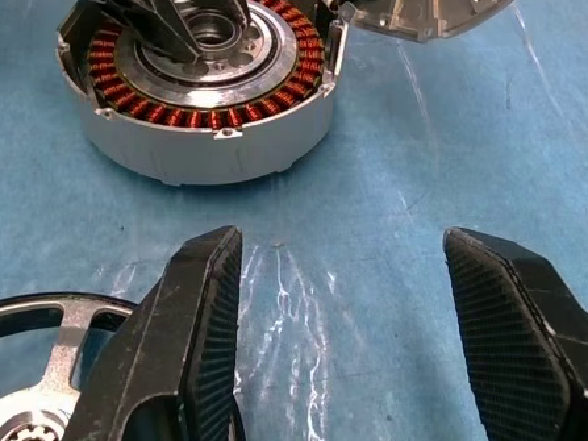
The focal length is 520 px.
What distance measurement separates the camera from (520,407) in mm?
74

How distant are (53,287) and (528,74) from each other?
0.650 feet

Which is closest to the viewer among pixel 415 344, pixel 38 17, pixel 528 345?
pixel 528 345

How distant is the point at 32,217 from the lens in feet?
0.523

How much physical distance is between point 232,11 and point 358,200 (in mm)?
75

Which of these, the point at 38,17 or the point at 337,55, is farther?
the point at 38,17

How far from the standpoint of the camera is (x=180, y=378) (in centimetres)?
6.2

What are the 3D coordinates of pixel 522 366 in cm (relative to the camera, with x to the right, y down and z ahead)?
(3.1, 2.0, 7.2)

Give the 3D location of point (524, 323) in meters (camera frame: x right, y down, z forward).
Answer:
(0.032, 0.014, 0.072)

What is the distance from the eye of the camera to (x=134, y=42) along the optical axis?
162 millimetres

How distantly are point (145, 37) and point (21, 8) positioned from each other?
0.325 ft

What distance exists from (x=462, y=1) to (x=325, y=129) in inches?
2.21

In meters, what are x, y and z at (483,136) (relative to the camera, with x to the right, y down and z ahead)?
(0.071, -0.032, 0.194)

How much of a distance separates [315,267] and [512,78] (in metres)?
0.125

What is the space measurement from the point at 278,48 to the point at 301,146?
35 millimetres

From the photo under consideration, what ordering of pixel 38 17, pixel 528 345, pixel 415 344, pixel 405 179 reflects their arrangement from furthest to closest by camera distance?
pixel 38 17 > pixel 405 179 > pixel 415 344 > pixel 528 345

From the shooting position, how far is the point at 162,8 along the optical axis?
14.5 cm

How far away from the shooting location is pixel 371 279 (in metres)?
0.157

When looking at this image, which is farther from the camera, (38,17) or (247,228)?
(38,17)

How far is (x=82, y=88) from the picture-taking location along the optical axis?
6.03 inches

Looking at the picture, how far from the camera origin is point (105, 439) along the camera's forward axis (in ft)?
0.189

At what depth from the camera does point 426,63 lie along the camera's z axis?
21.4 cm

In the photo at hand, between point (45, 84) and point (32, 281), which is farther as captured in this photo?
point (45, 84)
